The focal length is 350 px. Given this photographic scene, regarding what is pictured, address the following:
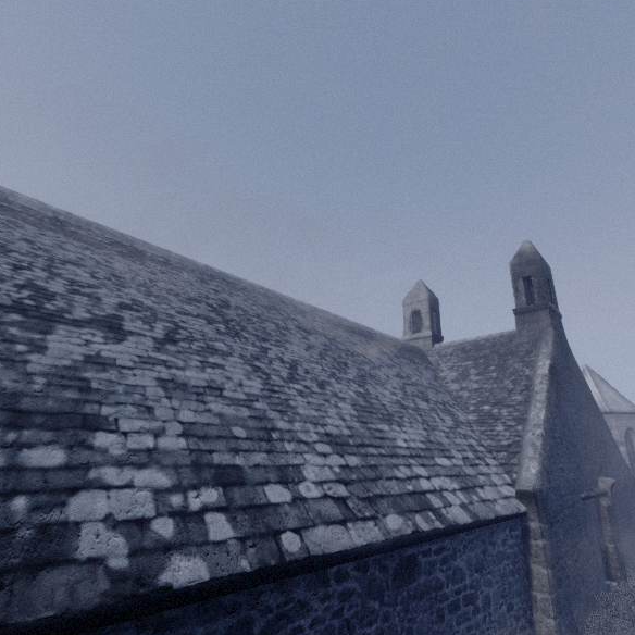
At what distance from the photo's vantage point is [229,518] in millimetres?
3606

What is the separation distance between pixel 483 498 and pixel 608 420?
99.3ft

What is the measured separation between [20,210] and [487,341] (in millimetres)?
16673

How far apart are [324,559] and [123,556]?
2.05m

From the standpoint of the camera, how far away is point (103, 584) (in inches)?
101

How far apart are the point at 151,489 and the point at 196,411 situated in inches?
54.3

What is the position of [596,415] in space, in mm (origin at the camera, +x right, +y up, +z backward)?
(11767, -4167, -14518)

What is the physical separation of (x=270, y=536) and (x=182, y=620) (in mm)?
982

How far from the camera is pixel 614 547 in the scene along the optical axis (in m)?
11.5

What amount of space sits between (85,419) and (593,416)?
57.8 feet

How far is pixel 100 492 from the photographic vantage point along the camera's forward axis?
3.16 metres

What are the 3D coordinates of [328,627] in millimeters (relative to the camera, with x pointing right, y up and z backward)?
(129, -3437, -3875)

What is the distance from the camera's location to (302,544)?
3.77m

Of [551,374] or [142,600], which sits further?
[551,374]

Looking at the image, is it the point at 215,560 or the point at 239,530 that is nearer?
the point at 215,560

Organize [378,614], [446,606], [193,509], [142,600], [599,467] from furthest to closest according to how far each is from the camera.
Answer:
[599,467] > [446,606] > [378,614] > [193,509] > [142,600]

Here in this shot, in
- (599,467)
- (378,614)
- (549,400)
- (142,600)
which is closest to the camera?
(142,600)

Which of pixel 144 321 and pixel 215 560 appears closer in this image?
pixel 215 560

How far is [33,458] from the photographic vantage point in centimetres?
310

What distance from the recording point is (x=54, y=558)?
2.57 meters

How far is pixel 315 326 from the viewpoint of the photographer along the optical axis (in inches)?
464

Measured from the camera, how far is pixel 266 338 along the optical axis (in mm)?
8455

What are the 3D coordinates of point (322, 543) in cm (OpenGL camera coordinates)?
(6, -253, -392)
